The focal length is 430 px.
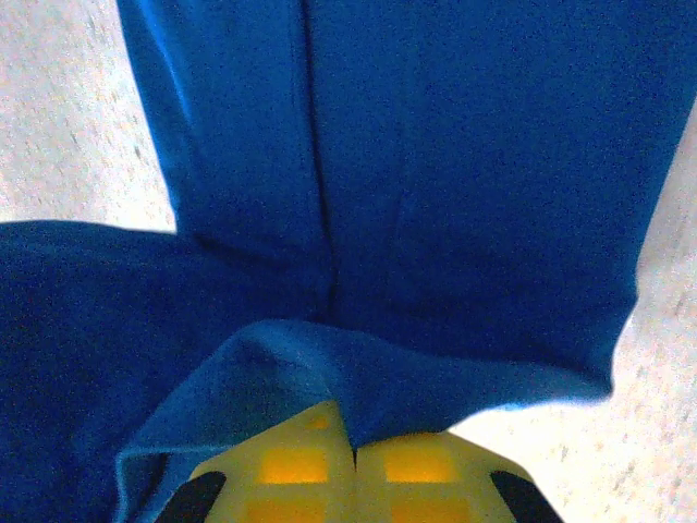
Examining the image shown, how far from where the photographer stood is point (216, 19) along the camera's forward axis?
19.7 centimetres

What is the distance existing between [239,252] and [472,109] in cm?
14.6

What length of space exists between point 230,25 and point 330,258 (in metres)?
0.12

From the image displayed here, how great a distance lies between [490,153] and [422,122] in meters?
0.03

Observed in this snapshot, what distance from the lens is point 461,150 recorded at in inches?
6.78

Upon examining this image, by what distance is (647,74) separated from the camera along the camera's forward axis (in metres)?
0.14

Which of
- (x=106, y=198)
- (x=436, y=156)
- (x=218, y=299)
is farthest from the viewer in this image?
(x=106, y=198)

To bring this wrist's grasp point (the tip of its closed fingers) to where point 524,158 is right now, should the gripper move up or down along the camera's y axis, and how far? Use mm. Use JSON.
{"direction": "up", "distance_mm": 76}

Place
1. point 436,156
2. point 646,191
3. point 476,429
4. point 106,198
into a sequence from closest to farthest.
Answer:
point 646,191 → point 436,156 → point 476,429 → point 106,198

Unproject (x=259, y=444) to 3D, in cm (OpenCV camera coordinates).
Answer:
(-1.5, 3.0, 7.2)

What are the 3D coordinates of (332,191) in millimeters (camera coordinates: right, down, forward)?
(-9, -37, 210)

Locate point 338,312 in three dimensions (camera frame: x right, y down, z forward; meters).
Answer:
(-0.006, 0.025, 0.230)

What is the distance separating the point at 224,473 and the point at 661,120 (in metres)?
0.16

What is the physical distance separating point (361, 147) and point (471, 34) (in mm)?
64

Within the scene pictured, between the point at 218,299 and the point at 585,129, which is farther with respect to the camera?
the point at 218,299

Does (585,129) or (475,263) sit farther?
(475,263)

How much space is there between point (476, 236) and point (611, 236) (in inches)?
1.99

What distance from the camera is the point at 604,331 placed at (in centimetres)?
17.2

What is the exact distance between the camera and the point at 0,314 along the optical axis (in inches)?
5.33

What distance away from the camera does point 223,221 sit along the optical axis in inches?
9.66

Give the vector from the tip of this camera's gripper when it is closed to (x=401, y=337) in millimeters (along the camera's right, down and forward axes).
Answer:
(24, 1, 119)

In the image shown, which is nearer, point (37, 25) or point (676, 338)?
point (676, 338)

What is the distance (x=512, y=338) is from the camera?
19.0 cm

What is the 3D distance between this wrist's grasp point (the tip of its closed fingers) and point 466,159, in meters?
0.12

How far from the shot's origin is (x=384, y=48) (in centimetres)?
17.0

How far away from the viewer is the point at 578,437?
0.685ft

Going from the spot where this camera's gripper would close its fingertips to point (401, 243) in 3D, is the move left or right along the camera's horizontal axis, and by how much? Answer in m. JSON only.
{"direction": "right", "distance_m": 0.023}
